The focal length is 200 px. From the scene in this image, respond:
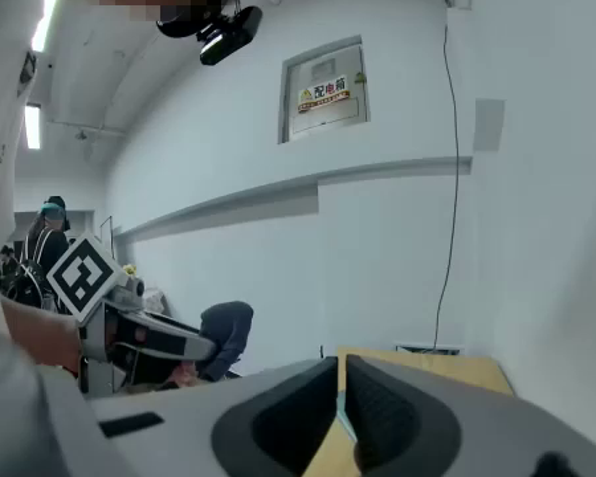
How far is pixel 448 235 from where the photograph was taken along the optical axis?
646 millimetres

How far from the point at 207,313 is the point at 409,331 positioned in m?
0.847

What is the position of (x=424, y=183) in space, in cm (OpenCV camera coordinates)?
(49.6, -23.4, 69.0)

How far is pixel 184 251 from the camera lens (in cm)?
173.7

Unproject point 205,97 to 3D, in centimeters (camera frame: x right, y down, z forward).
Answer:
(-74.8, -108.8, 139.0)

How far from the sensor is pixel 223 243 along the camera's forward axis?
1457mm

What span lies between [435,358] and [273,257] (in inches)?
38.87

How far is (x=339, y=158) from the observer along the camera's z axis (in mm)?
814

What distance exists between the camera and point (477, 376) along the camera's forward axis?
0.376 m

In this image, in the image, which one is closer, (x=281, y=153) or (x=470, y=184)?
(x=470, y=184)

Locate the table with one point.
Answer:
(437, 370)

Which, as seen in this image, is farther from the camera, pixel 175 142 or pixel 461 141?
pixel 175 142

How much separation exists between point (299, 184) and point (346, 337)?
2.645 ft

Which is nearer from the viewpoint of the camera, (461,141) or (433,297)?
(461,141)

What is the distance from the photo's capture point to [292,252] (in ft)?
3.788

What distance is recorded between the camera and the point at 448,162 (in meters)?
0.625

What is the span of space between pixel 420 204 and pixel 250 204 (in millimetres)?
995

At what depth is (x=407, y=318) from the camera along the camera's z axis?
73.3 centimetres
